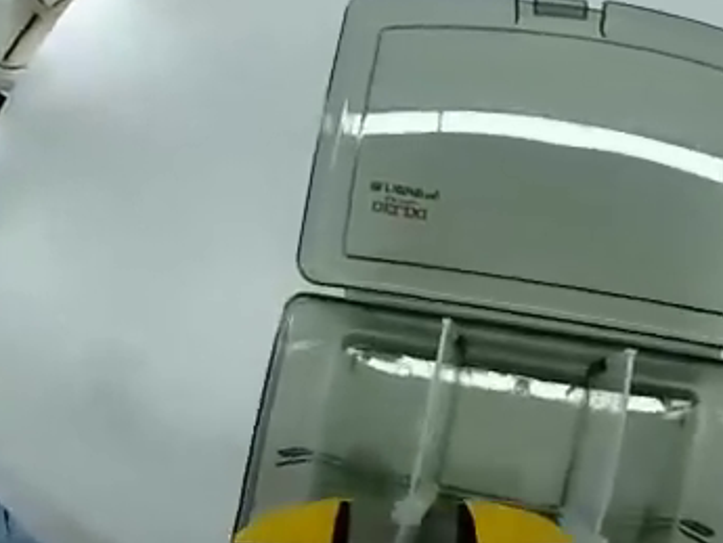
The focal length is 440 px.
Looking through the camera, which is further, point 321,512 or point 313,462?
point 313,462

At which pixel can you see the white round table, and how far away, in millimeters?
(145,216), 250 millimeters

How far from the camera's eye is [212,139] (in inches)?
9.97

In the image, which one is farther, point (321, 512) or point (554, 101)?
point (554, 101)

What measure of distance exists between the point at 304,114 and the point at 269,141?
0.082 ft

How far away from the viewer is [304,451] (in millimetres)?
165

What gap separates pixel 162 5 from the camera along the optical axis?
365mm

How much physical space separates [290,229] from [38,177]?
0.987 ft

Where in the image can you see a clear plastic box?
[313,426]

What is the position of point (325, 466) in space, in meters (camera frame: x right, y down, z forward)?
(-0.015, 0.079, 0.167)

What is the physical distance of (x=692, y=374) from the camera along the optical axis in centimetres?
10.1

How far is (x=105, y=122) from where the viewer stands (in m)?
0.310

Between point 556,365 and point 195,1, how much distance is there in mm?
420

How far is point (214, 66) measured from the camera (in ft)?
0.931

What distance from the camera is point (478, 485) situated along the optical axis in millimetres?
148

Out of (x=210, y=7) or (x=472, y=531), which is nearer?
(x=472, y=531)

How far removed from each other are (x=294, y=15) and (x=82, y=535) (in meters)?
0.372

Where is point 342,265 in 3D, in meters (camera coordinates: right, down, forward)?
(-0.006, -0.002, 0.151)

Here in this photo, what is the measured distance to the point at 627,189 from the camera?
0.397 ft
